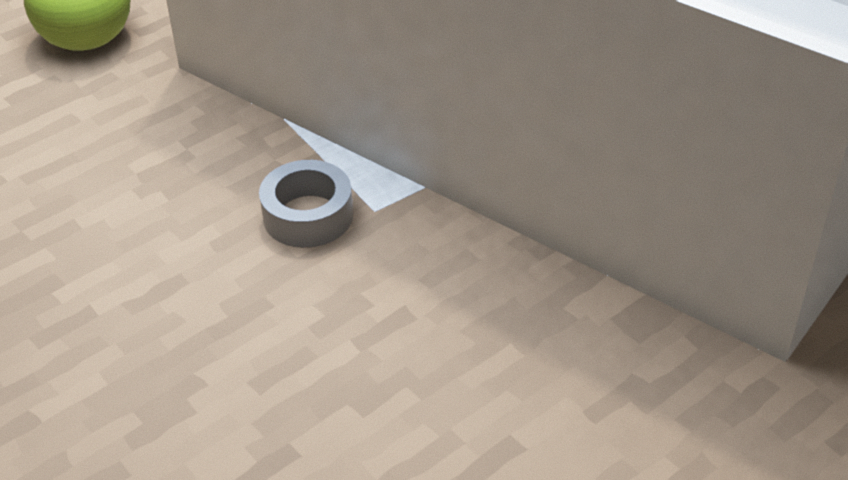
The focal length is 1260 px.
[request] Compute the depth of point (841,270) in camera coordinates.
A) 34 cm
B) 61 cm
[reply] B
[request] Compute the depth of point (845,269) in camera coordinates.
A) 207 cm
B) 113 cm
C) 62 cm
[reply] C
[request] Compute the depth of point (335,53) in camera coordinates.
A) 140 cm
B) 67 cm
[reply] B
